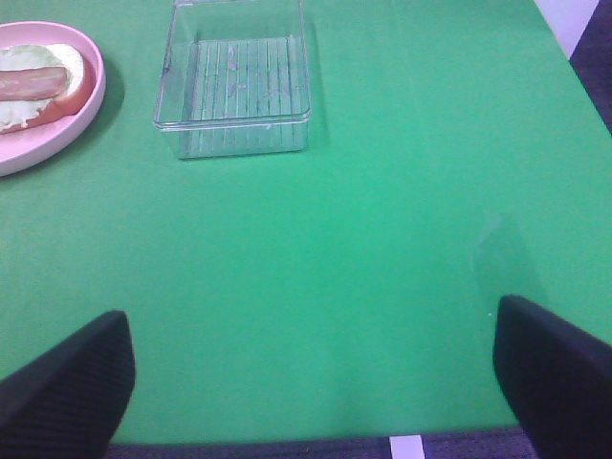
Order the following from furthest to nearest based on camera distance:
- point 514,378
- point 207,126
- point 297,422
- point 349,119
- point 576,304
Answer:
point 349,119 → point 207,126 → point 576,304 → point 297,422 → point 514,378

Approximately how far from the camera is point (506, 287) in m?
0.359

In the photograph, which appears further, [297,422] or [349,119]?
[349,119]

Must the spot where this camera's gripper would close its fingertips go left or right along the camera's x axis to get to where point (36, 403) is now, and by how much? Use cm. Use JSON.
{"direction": "left", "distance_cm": 4.5}

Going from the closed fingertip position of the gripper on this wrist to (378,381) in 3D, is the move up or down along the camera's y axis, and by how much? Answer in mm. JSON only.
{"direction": "down", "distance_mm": 82}

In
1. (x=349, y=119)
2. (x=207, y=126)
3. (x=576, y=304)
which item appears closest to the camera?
(x=576, y=304)

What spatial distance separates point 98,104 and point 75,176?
2.98 inches

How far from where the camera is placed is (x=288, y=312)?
0.351 metres

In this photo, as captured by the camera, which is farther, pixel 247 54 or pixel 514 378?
pixel 247 54

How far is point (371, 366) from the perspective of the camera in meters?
0.328

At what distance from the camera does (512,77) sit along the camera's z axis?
1.598 feet

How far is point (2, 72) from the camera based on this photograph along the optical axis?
1.499ft

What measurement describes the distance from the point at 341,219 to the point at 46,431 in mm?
323

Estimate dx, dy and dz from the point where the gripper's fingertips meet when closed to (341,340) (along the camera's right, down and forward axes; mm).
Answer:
(25, 59, 218)

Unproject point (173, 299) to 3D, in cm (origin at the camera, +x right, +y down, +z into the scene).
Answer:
(-9.9, 6.5, 35.8)

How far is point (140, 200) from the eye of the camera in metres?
0.408

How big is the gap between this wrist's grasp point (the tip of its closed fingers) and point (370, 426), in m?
0.218

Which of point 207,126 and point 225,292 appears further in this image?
point 207,126

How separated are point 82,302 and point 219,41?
313 mm

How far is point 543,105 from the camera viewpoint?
18.31 inches

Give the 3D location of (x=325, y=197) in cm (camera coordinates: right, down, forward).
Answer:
(1.7, -1.3, 40.8)

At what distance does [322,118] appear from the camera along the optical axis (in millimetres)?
460

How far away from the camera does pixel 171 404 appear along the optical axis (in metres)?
0.317

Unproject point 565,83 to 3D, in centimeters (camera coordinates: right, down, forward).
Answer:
(25.9, -12.9, 48.1)

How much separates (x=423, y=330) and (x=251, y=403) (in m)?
0.128

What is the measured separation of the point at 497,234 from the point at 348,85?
20.9 cm

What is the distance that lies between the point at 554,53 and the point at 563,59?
0.041 feet
